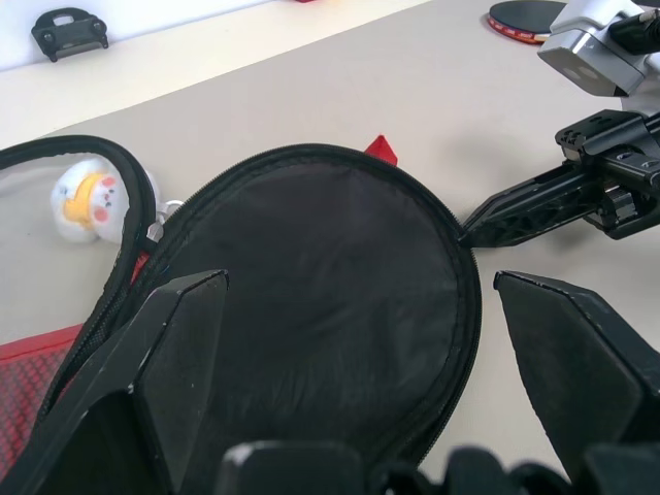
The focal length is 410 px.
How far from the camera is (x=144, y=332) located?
0.219ft

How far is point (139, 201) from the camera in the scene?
9.66 inches

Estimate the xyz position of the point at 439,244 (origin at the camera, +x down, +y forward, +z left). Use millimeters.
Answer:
(-2, 227, -62)

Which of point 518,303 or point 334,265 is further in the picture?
point 334,265

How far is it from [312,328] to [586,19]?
184 millimetres

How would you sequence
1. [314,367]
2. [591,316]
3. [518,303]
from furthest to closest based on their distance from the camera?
[314,367] > [518,303] > [591,316]

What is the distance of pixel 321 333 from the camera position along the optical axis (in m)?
0.21

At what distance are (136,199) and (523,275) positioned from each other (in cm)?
22.3

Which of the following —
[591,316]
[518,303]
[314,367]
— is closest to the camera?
[591,316]

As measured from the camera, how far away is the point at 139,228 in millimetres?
235

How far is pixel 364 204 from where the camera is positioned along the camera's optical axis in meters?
0.24

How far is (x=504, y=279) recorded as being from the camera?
0.10 m

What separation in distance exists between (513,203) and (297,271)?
0.12m

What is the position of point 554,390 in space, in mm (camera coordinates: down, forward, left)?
(28, 79, -44)

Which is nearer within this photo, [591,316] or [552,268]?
[591,316]

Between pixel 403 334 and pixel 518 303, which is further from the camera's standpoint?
pixel 403 334

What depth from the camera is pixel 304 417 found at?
18.4 cm

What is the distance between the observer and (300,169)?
0.25 meters

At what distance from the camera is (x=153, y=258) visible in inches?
8.74

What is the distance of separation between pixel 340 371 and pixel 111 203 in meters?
0.18

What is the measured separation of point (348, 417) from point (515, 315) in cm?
11.2

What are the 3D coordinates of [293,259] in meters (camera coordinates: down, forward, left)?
(0.006, 0.228, 0.019)

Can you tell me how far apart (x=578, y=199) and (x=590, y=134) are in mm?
33
